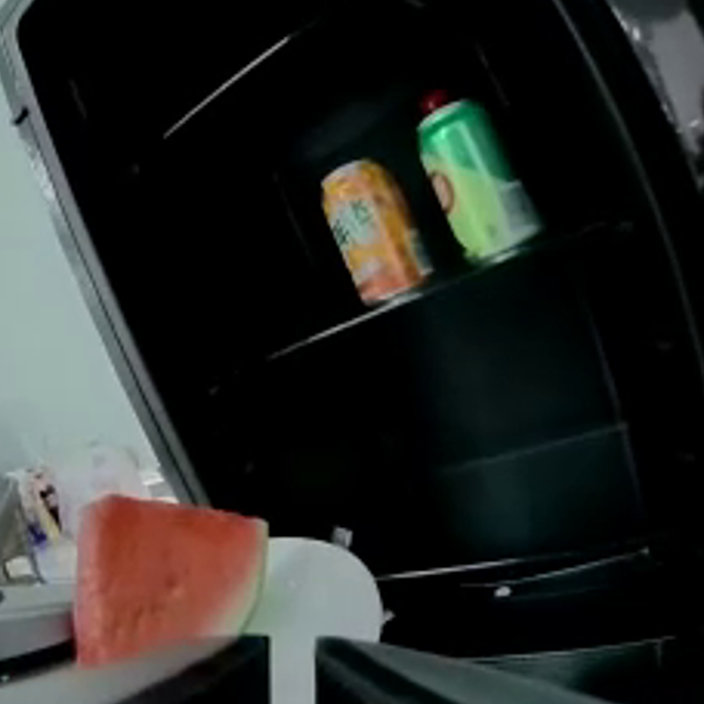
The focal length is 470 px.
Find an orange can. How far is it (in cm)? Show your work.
Location: (368, 230)
Endpoints: (339, 244), (413, 213)
Span in pixels = sqrt((413 - 339)^2 + (244 - 213)^2) = 80 px
Physical span: about 6.3 cm
Distance = focal length * physical span / span in pixels = 470 * 6.3 / 80 = 37.0 cm
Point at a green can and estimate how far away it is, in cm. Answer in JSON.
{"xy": [473, 177], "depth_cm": 28.7}
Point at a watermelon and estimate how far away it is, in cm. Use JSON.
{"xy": [165, 572], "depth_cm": 15.6}
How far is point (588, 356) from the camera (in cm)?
44.9
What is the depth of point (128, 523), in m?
0.15
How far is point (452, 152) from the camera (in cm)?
28.9
